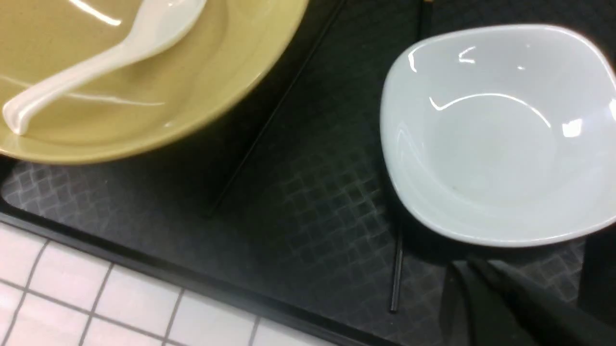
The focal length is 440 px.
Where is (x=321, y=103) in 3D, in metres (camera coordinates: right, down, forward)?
(0.003, -0.051, 0.286)

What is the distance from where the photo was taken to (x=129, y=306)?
25.2 cm

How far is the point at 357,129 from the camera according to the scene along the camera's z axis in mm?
277

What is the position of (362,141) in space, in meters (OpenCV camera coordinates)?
(0.028, -0.025, 0.274)

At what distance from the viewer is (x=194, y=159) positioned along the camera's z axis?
0.282 metres

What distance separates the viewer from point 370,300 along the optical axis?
0.238 m

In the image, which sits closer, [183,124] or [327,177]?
[183,124]

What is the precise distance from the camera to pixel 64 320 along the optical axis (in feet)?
0.833

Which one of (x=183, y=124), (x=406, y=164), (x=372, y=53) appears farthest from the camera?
(x=372, y=53)

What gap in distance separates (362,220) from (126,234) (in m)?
0.144

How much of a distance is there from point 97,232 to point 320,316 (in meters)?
0.147

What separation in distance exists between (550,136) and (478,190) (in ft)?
0.176

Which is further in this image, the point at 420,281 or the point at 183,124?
the point at 420,281

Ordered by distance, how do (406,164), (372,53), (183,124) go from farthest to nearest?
(372,53) > (406,164) > (183,124)

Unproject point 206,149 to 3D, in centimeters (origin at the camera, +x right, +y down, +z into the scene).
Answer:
(-7.2, -2.0, 28.4)

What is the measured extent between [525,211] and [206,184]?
184mm

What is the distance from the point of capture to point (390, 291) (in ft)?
0.783

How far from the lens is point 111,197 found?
0.914ft

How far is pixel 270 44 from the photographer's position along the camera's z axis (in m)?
0.212

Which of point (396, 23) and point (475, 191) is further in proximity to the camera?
point (396, 23)

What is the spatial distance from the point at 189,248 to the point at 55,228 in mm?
89

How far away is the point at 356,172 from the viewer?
267 mm

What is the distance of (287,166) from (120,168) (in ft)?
0.362
